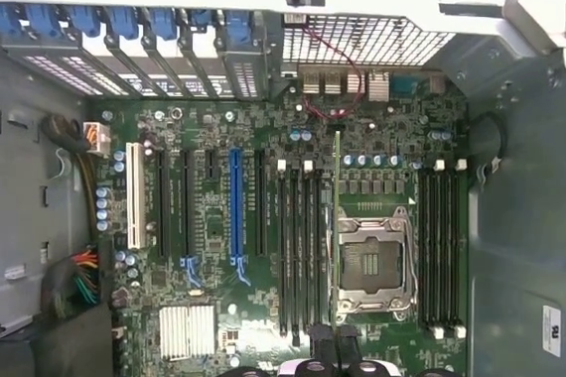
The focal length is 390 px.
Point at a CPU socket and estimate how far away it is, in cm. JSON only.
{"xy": [378, 282], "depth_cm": 35.1}
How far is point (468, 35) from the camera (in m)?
0.244
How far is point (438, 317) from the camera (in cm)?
35.7
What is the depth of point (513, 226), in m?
0.298
